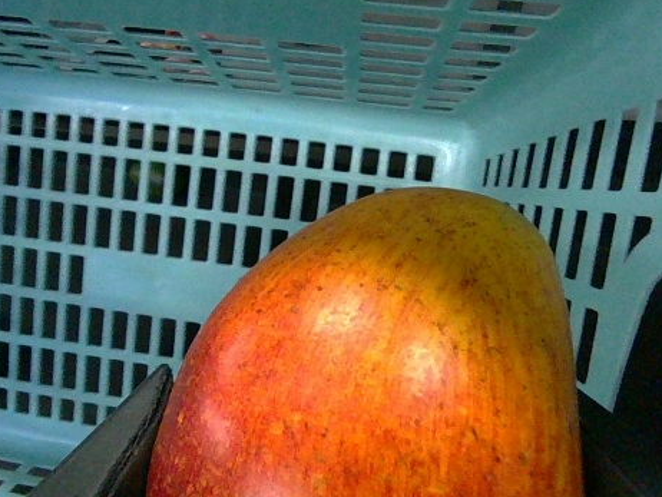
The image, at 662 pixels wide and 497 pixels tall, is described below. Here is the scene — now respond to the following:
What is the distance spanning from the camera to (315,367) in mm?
66

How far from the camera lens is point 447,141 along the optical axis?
28.9cm

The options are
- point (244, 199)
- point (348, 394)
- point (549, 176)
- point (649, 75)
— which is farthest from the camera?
point (244, 199)

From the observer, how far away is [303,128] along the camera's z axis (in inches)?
11.43

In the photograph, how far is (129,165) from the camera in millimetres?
302

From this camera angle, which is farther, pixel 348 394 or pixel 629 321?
pixel 629 321

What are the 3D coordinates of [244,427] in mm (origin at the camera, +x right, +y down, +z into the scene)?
(-10, 21, 66)

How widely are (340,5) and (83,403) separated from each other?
0.857ft

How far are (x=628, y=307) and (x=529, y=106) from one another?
0.322ft

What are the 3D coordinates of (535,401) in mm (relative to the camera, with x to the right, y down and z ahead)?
(24, 18, 68)

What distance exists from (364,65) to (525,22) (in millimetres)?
67

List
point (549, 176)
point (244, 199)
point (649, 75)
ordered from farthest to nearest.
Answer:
point (244, 199) → point (549, 176) → point (649, 75)

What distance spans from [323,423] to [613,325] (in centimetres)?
11.9

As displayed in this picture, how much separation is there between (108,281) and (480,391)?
28.0 centimetres

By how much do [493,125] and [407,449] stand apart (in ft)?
0.737

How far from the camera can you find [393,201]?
0.085 m

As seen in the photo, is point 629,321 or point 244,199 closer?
point 629,321

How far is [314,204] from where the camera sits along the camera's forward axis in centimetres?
29.6

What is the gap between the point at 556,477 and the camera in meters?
0.067

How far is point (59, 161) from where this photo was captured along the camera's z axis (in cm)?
30.4

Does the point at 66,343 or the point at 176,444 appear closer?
the point at 176,444

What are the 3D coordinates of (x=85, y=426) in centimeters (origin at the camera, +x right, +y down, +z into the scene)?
(-14.0, 10.1, 31.4)

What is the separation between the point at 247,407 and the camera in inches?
2.61
